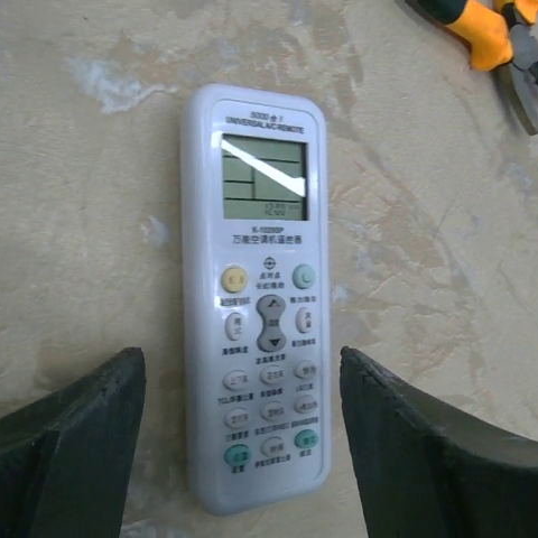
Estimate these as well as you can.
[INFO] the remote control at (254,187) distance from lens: 14.9 centimeters.
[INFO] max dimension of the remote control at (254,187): 12.8 centimeters.
